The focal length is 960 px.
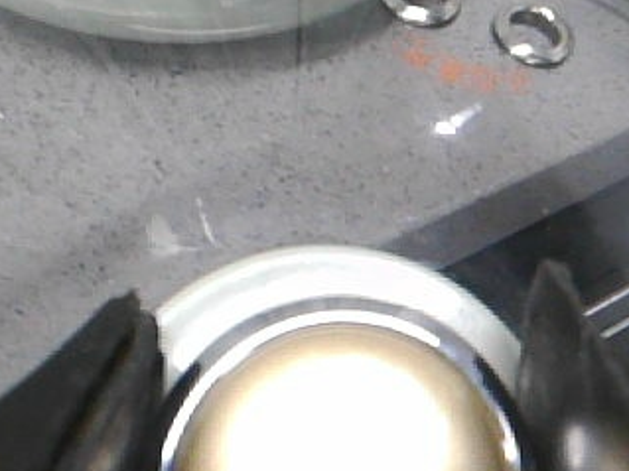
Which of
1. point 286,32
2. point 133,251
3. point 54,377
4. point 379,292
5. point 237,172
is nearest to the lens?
point 54,377

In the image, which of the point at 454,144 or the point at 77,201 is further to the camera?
the point at 454,144

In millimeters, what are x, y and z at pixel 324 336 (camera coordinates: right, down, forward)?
(1, 11, 110)

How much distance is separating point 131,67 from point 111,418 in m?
0.284

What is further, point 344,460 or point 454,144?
point 454,144

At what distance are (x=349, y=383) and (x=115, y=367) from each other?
0.082 feet

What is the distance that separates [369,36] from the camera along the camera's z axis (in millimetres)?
369

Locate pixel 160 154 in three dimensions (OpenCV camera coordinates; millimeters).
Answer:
(-55, -29, 346)

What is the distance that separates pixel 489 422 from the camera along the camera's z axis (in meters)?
0.107

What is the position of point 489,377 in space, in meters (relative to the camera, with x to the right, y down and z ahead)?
(0.020, 0.016, 0.110)

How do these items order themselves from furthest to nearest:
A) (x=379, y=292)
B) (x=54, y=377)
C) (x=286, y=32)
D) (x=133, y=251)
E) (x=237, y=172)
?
(x=286, y=32) > (x=237, y=172) > (x=133, y=251) > (x=379, y=292) > (x=54, y=377)

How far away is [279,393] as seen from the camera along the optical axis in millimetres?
107

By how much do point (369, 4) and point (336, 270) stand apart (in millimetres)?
260

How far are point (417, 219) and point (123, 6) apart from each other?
126 millimetres

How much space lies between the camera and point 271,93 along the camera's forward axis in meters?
0.363

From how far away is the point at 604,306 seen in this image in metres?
0.333

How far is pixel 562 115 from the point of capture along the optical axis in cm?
36.1

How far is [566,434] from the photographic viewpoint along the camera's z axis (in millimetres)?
103

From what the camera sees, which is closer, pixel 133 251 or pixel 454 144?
pixel 133 251

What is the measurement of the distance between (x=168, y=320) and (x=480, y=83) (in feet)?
0.878

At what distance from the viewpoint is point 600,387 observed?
98mm

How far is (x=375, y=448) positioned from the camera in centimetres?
10.5

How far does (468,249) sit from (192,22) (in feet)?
0.413
